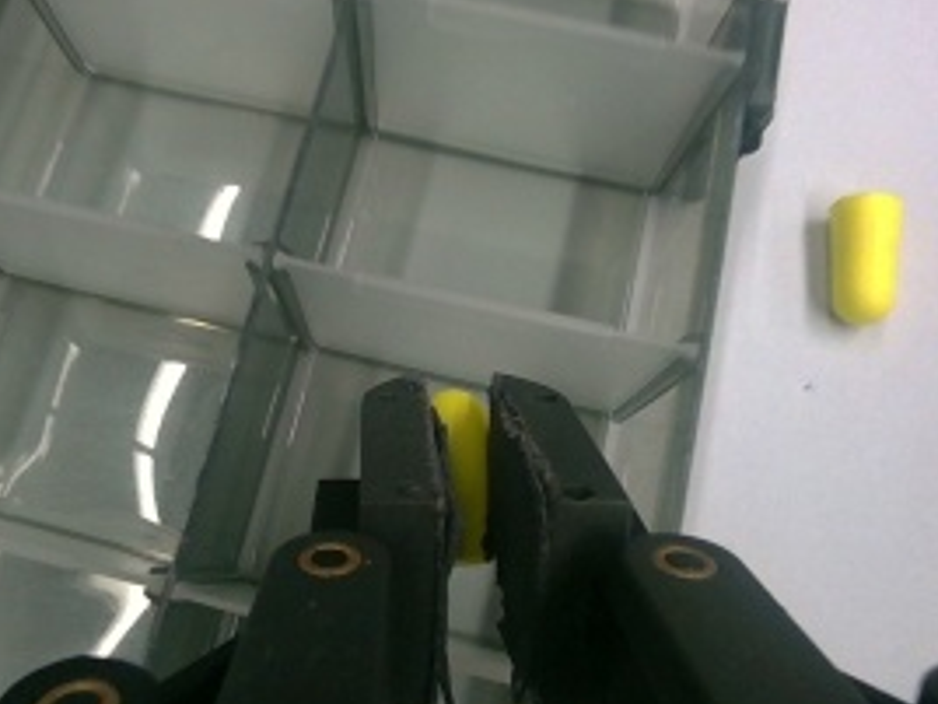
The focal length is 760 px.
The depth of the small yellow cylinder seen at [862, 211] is 0.146m.
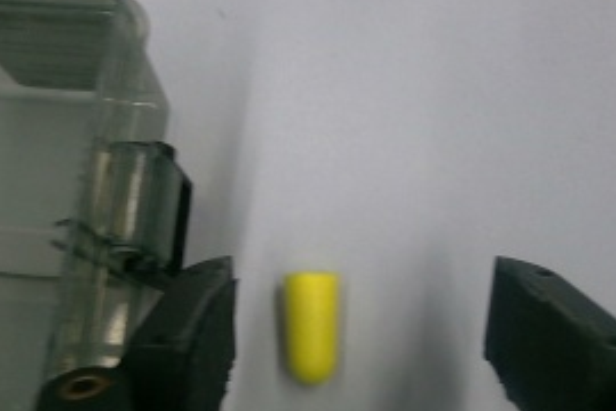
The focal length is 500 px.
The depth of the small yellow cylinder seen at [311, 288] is 0.110m.
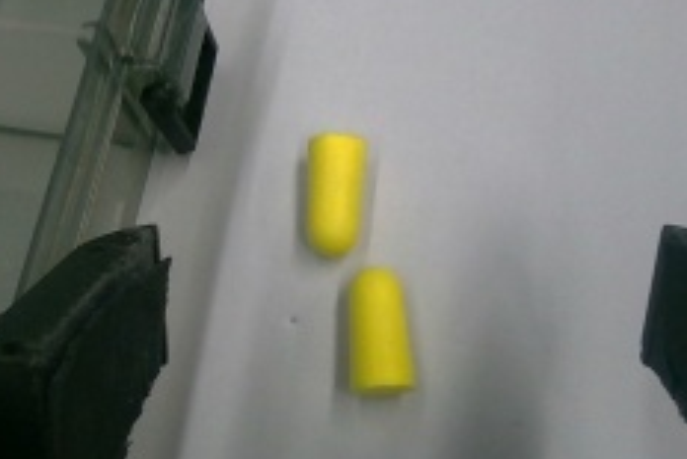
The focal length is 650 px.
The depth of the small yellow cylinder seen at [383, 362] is 0.119m.
